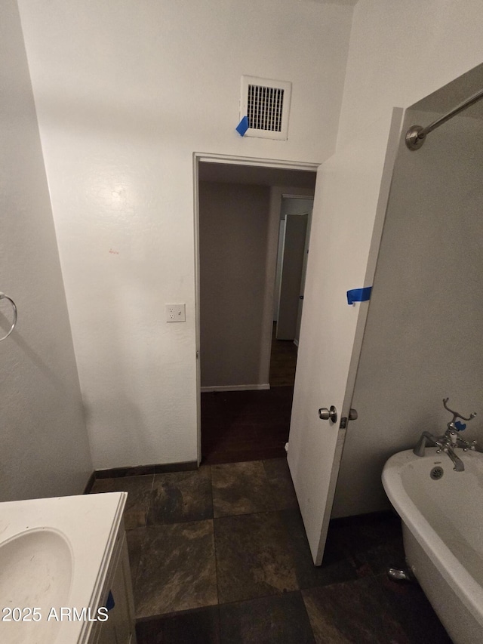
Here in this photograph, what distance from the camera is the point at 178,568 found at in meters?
1.19

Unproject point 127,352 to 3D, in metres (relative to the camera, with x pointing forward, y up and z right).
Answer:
(1.45, -0.18, -0.68)

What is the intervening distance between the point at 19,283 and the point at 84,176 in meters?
0.60

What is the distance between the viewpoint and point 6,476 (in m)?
0.88

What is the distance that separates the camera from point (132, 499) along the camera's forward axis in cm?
150

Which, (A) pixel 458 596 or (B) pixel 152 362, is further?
(B) pixel 152 362

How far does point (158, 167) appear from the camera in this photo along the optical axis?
1.20m

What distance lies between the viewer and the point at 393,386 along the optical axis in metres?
1.18

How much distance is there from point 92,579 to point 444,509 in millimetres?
1524

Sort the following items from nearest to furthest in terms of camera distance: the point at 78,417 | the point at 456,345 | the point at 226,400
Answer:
1. the point at 456,345
2. the point at 78,417
3. the point at 226,400

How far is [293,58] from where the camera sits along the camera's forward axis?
116 centimetres

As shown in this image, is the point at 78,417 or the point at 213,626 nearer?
the point at 213,626

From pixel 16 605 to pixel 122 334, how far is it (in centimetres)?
105

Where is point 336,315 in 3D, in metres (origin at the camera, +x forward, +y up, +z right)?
(1.06, 0.03, 0.41)

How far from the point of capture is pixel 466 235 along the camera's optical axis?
1.01 metres

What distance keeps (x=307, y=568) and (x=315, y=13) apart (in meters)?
2.66

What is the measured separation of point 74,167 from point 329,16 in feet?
4.59

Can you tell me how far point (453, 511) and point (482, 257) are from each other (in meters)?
1.22

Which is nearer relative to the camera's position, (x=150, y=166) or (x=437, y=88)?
(x=437, y=88)

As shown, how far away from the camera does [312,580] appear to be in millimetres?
1156

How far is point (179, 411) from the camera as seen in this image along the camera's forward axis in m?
1.60

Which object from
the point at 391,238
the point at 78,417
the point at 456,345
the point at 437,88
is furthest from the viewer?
the point at 78,417

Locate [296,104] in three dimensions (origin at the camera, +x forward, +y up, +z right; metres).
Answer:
(1.21, 1.09, 0.28)
